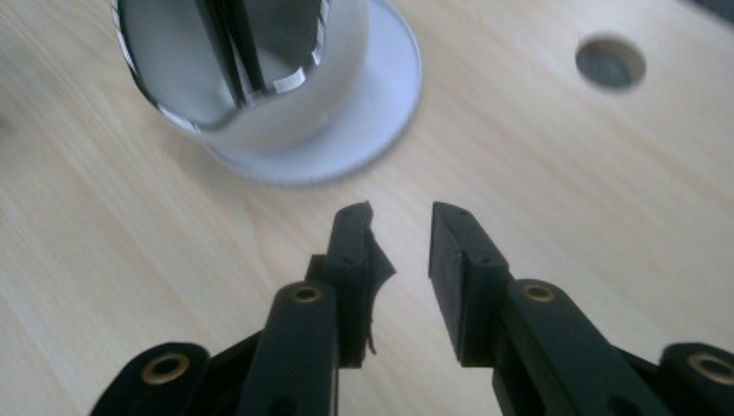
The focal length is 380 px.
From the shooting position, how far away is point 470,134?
25.8 centimetres

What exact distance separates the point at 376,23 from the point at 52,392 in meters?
0.32

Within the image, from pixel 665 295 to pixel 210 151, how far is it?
306mm

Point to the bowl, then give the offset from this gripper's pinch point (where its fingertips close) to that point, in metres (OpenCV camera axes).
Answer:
[262, 113], offset (-0.061, -0.053, 0.075)

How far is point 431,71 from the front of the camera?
0.27 meters

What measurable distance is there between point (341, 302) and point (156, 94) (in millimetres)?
179

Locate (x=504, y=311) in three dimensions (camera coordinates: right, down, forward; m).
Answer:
(0.026, 0.019, 0.069)

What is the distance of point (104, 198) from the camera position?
10.21 inches

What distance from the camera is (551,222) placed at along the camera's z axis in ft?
0.79

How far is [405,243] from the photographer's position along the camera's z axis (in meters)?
0.24

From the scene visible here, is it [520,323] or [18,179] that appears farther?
[18,179]

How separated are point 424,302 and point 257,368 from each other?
18.9cm

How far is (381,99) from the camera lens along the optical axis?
25.6 centimetres

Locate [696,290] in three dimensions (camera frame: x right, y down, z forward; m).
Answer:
(0.198, 0.049, 0.224)

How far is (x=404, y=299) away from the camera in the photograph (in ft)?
0.76

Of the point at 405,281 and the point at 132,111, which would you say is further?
the point at 132,111

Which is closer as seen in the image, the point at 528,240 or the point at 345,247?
the point at 345,247

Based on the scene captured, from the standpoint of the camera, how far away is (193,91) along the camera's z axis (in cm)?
20.9
